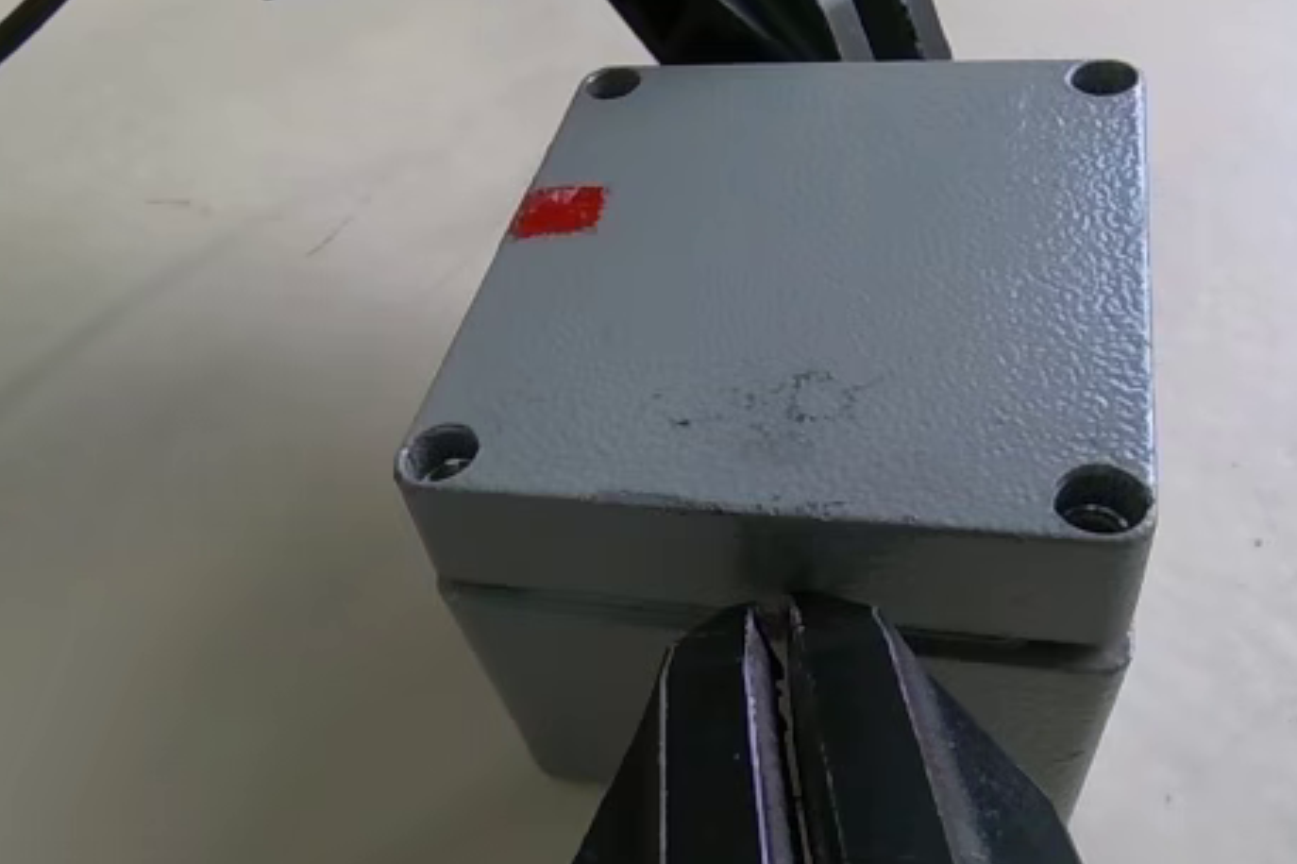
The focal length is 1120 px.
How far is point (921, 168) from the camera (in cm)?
12.0
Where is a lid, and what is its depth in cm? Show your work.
Pixel: (816, 301)
Edges: (451, 352), (1148, 352)
Apparent span = 1148 − 451 = 697 px
Physical span ≈ 6.7 cm
Depth = focal length × physical span ÷ apparent span = 1120 × 6.7 ÷ 697 = 10.8 cm
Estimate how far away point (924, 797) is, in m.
0.070
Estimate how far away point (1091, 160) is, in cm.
11.8
